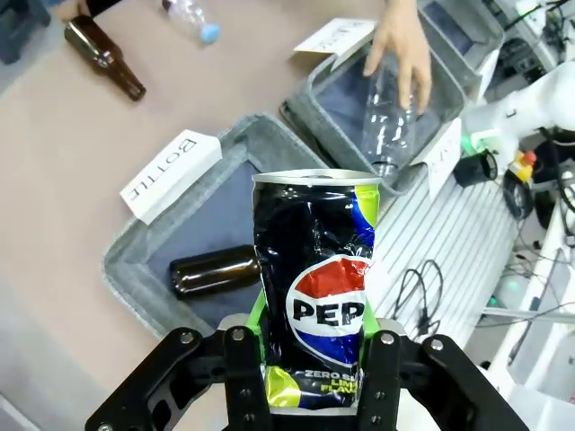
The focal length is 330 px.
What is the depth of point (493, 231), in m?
0.829
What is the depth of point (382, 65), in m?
0.558
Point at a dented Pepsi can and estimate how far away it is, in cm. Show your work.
Pixel: (314, 215)
Edge pixels: (260, 265), (365, 272)
Span in pixels = √((365 − 260)² + (272 − 265)²) = 105 px
Actual span ≈ 3.8 cm
Depth = focal length × actual span / span in pixels = 330 × 3.8 / 105 = 11.9 cm
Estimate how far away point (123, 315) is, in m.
0.403
